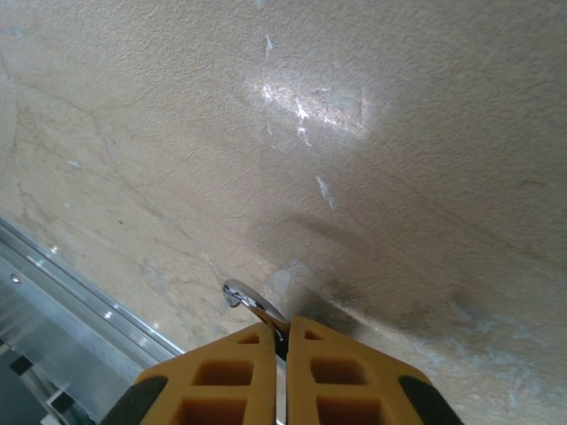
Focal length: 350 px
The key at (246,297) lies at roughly 9.0 centimeters from the camera.
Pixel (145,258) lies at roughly 15.1 centimeters from the camera.
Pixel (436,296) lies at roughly 8.0 centimeters from the camera.
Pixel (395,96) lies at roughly 6.1 centimeters from the camera.
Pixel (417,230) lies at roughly 7.4 centimeters from the camera.
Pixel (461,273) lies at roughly 7.4 centimeters from the camera.
